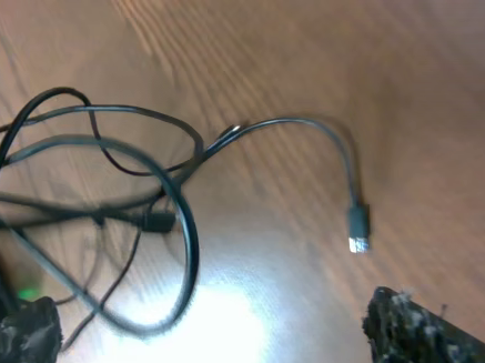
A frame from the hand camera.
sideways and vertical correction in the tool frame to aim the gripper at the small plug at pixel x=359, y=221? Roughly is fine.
13 cm right, 8 cm down
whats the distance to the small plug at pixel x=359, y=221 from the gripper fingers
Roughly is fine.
roughly 26 cm
